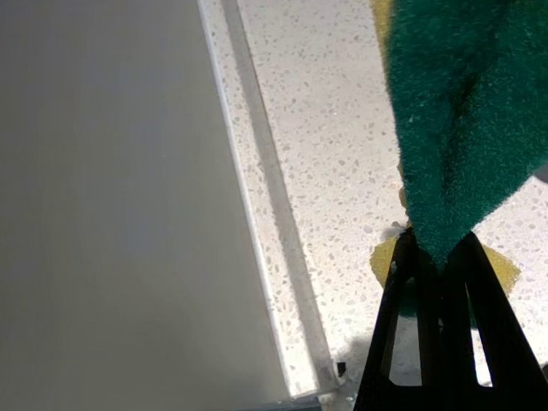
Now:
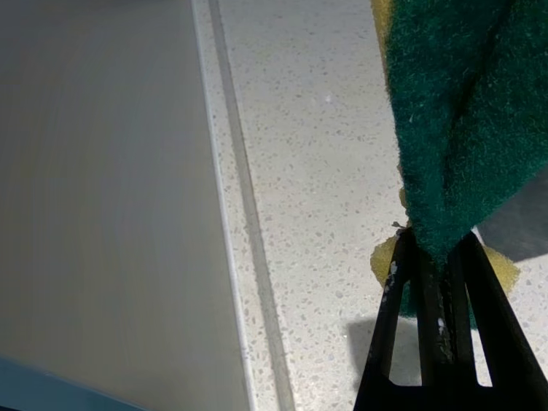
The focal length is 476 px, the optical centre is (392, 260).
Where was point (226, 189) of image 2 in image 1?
[235, 120]
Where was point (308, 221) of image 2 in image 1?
[329, 147]
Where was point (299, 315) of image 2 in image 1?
[327, 254]
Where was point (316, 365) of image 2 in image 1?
[349, 307]
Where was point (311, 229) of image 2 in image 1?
[333, 156]
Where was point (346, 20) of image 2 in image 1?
out of view
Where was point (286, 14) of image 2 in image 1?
out of view
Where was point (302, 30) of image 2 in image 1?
out of view
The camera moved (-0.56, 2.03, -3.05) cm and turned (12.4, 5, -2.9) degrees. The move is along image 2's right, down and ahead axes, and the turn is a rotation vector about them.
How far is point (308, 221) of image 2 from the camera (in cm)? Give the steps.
Same point in image 1: (329, 147)
Lens distortion: small
Corrected for the turn = (329, 147) rotated by (-12.4, -5, 2.9) degrees = (292, 247)
Disparity in y = 247 - 221 = 26 px
Pixels from centre = 247 - 260 = -13 px
Depth = (focal length * move down - pixels from centre * move ahead) / disparity = (476 * 2.03 - (-13) * (-3.05)) / 26 = (966.28 - 39.65) / 26 = 926.63 / 26 = 35.6 cm
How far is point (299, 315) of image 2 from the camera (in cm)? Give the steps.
Same point in image 1: (327, 254)
Lens distortion: small
Corrected for the turn = (327, 254) rotated by (-12.4, -5, 2.9) degrees = (280, 355)
Disparity in y = 355 - 315 = 40 px
Pixels from centre = 355 - 260 = 95 px
Depth = (focal length * move down - pixels from centre * move ahead) / disparity = (476 * 2.03 - 95 * (-3.05)) / 40 = (966.28 - (-289.75)) / 40 = 1256.03 / 40 = 31.4 cm
